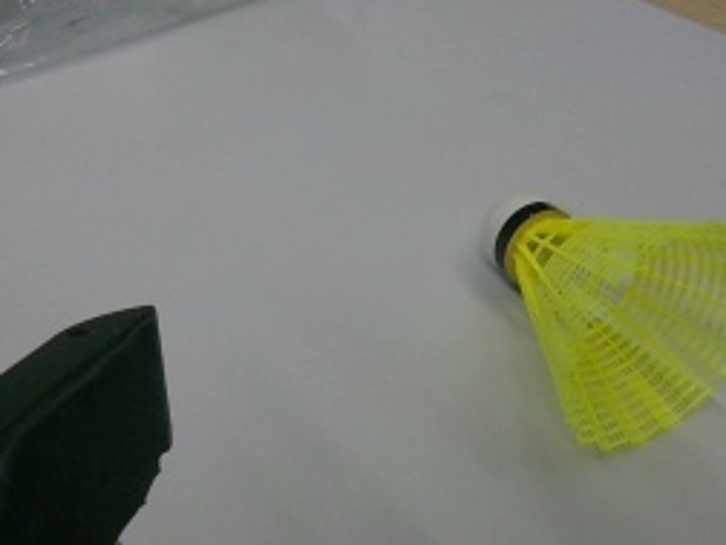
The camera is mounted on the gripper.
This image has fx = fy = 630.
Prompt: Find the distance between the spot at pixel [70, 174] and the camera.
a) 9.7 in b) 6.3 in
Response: a)

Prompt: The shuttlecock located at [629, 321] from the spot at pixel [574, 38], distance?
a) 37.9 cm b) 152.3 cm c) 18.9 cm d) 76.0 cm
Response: c)

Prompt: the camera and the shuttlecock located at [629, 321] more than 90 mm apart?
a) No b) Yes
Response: b)

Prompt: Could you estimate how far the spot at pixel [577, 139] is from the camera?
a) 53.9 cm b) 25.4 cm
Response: b)

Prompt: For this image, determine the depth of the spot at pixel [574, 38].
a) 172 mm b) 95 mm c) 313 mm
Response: c)

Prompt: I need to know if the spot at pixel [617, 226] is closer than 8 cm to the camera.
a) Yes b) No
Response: b)

